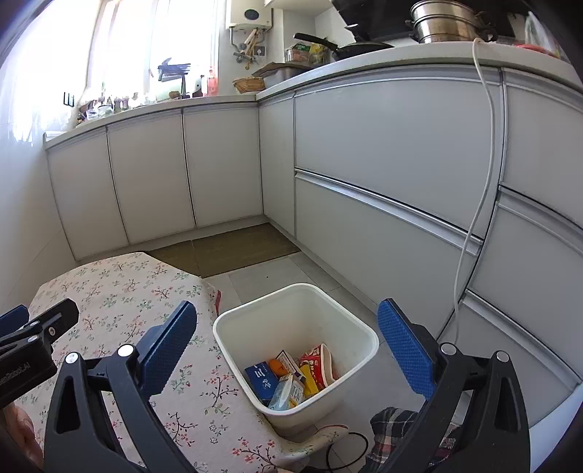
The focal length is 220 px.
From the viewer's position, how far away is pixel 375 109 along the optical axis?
1.473 ft

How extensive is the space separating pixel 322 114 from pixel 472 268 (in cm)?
60.1

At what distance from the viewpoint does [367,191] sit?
561 mm

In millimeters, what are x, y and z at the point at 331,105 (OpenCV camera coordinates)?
(134, -407, 579)

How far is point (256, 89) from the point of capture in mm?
1022

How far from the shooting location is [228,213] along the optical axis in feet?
4.024

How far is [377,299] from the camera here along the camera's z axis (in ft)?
2.022

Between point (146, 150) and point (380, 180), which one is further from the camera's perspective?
point (146, 150)

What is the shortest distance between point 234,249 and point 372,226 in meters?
0.740

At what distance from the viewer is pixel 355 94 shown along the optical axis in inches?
19.13

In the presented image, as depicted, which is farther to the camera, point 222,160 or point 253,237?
point 253,237

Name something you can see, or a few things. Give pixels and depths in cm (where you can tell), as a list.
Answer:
- white countertop (400, 56)
- red crumpled snack wrapper (318, 366): 42.5 cm
- grey-white kitchen cabinets (383, 153): 47.7 cm
- brown rectangular floor mat (233, 247): 113.5 cm
- black frying pan (348, 49)
- blue carton (262, 378): 42.5 cm

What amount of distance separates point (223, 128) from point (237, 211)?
47.2 centimetres

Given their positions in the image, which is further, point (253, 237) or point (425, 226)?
point (253, 237)

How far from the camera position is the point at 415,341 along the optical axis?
7.0 cm

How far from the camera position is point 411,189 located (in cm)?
43.2

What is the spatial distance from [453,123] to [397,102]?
0.148 m

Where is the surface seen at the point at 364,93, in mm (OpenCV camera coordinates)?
(197, -376, 457)
